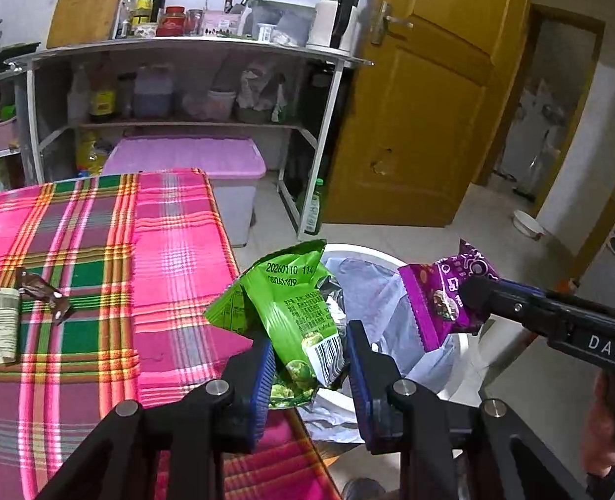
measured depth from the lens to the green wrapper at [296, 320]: 4.4in
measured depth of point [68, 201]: 12.6in
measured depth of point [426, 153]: 49.9in
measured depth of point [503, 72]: 41.3in
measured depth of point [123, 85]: 35.0in
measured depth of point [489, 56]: 38.8in
